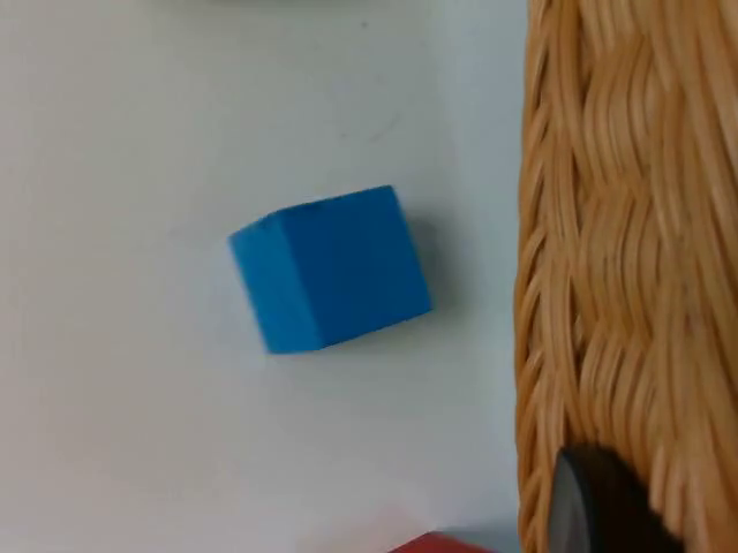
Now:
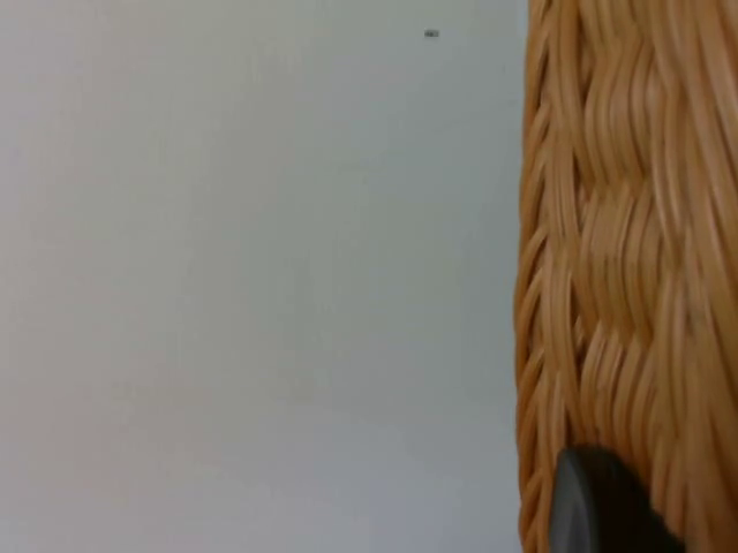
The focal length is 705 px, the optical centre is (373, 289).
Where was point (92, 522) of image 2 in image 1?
out of view
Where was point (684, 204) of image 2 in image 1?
moved
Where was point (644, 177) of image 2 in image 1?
moved
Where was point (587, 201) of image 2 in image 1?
moved
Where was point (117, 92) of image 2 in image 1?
out of view
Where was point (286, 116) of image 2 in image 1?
out of view
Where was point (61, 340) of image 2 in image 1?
out of view
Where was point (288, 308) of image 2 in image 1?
out of view
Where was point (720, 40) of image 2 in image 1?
moved
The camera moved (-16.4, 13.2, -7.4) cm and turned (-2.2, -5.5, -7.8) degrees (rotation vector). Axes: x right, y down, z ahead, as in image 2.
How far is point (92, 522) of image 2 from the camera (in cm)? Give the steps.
In image 1: out of view, so can't triangulate
Depth ≈ 24.8 cm
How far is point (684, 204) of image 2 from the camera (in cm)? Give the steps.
In image 1: it moved, so can't triangulate
Depth ≈ 8.7 cm
